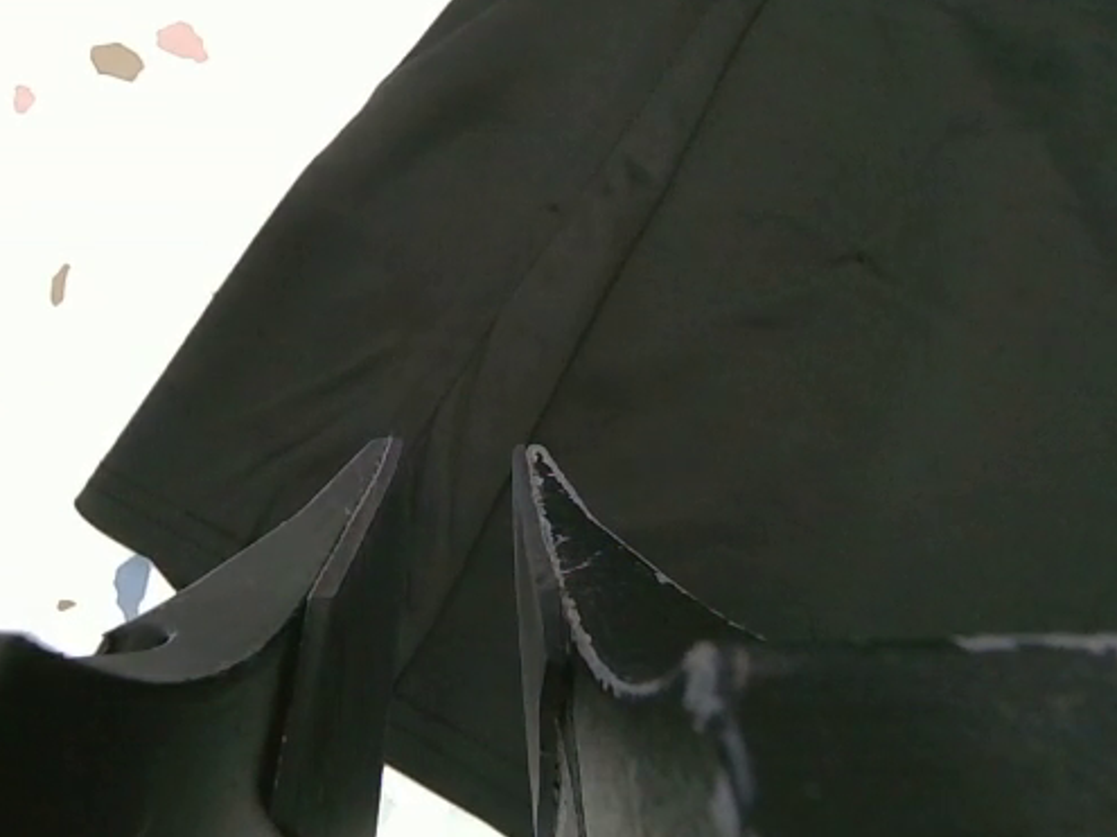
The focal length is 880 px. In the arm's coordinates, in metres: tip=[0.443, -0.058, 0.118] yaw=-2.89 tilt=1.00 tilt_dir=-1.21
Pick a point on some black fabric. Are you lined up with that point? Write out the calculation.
Black fabric: at (779, 195)
Spot straight below the gripper: (535, 457)
Error right in the image ~ 0.071 m
Error up in the image ~ 0.075 m
Image right, in the arm's axes = (cos(yaw), sin(yaw)) = (cos(-2.89), sin(-2.89)) = (-0.969, -0.249)
Image up, in the arm's axes = (-sin(yaw), cos(yaw)) = (0.249, -0.969)
Move = error right * image right + error up * image up = 0.071 * (-0.969, -0.249) + 0.075 * (0.249, -0.969) = (-0.050, -0.090) m
Target = tip + move = (0.443, -0.058) + (-0.050, -0.090) = (0.393, -0.148) m
Length of the move = sqrt((-0.050)**2 + (-0.090)**2) = 0.103 m
Lined up (within 0.02 m)? 0.103 >= 0.02, so no
